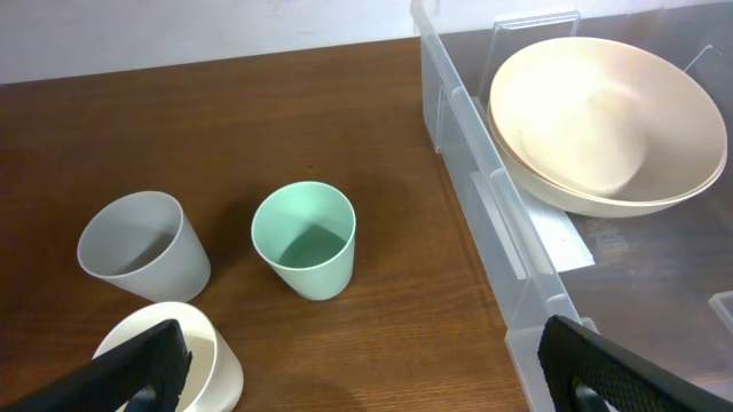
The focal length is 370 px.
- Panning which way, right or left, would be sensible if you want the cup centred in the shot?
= left
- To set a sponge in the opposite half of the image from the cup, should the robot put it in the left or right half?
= right
